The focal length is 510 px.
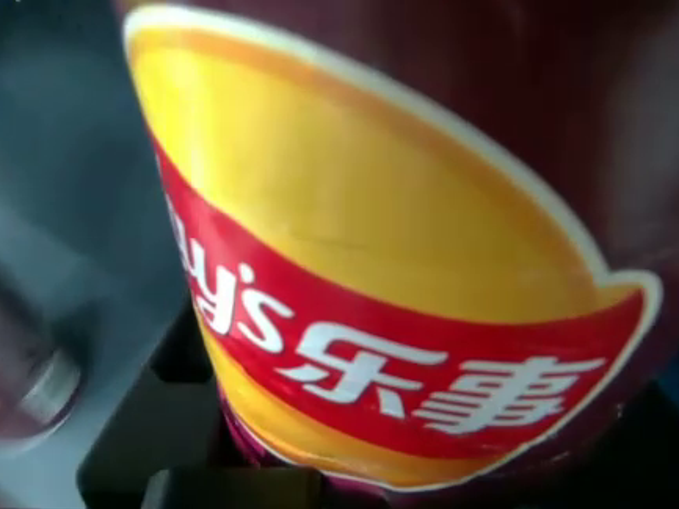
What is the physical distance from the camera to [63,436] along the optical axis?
0.875ft

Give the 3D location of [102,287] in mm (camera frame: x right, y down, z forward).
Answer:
(-144, 20, 315)

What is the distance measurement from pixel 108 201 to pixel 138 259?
5.7 centimetres

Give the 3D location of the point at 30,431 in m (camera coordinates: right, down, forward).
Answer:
(-0.156, 0.089, 0.262)

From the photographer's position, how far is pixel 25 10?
18.14 inches

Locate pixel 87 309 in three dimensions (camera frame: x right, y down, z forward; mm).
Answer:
(-150, 32, 307)

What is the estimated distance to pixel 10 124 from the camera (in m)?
0.39

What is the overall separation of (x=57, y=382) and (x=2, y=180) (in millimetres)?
180

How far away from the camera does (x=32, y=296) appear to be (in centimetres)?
31.0

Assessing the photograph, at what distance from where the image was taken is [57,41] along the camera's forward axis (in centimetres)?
44.3

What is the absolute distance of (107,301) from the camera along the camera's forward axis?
1.015ft

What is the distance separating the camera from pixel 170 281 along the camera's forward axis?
0.32m

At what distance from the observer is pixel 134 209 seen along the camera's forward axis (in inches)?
13.72

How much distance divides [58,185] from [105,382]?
0.16 metres

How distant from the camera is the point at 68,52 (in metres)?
0.44
